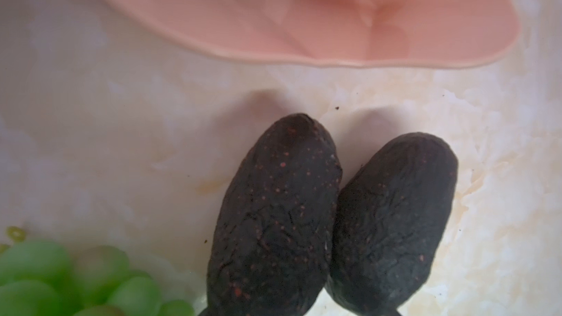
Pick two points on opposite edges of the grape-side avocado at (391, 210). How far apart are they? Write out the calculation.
Actual size ≈ 8.6 cm
Edge pixels: (356, 313), (419, 133)
Size in pixels = √((419 − 356)² + (313 − 133)²) = 191 px
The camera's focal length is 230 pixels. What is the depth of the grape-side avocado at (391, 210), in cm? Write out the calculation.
Distance from the camera = focal length × actual size ÷ size in pixels = 230 × 8.6 ÷ 191 = 10.4 cm
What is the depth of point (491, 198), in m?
0.175
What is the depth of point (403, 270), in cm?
9.8
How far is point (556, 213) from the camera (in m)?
0.199
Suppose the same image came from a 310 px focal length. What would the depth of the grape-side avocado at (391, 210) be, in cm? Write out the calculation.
Distance from the camera = focal length × actual size ÷ size in pixels = 310 × 8.6 ÷ 191 = 14.0 cm
